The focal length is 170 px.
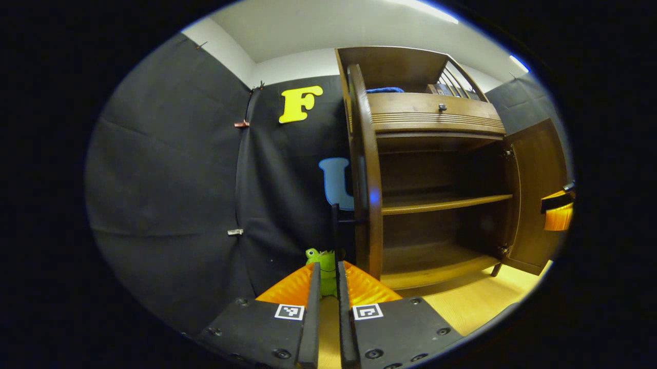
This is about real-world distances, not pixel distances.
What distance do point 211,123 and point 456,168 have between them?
1303 mm

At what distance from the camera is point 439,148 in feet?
1.770

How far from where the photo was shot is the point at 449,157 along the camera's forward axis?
0.646 metres

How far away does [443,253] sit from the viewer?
1.901 feet

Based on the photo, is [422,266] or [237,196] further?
[237,196]

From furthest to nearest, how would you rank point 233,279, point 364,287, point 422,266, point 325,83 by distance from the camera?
point 325,83 → point 233,279 → point 422,266 → point 364,287

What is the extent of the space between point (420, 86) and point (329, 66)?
2.428 ft

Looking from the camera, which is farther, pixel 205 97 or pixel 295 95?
pixel 295 95

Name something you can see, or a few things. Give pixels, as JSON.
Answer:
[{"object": "green toy", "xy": [323, 259]}]

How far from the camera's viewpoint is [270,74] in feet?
3.368

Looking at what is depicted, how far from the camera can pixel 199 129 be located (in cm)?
59.3

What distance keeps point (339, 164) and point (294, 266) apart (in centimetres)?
73.5

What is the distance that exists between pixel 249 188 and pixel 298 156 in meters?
0.360

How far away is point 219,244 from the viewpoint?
0.676 m

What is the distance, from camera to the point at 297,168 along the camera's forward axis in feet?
2.965

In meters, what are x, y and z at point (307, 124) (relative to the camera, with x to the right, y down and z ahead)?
(-0.115, -0.428, 0.917)

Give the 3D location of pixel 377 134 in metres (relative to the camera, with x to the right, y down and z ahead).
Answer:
(0.141, -0.165, 0.421)

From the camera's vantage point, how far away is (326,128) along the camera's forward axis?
90.5 cm
